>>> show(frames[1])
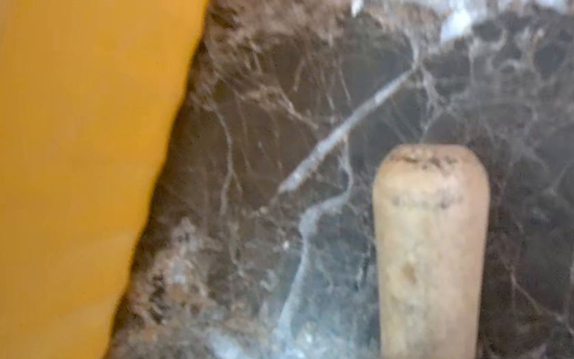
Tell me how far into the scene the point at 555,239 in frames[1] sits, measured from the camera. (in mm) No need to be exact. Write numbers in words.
Ninety-nine millimetres
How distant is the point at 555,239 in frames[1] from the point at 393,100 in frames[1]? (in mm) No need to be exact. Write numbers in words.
Fifty-one millimetres
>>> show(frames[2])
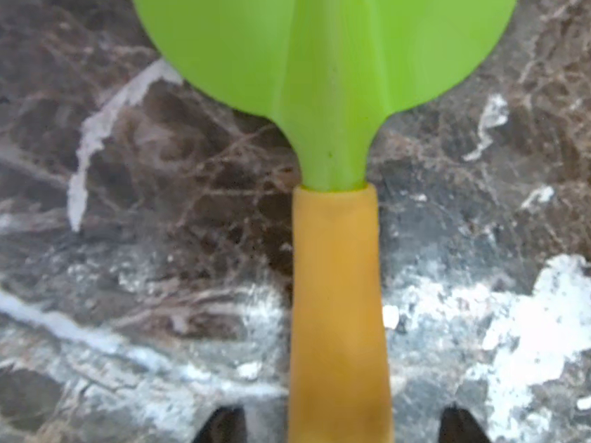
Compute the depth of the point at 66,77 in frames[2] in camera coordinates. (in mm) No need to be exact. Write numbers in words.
Ninety-two millimetres
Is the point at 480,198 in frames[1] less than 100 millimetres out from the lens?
Yes
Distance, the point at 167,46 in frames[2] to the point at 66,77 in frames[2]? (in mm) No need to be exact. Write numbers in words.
Twenty-two millimetres
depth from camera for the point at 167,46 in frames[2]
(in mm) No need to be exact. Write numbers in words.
Eighty-four millimetres
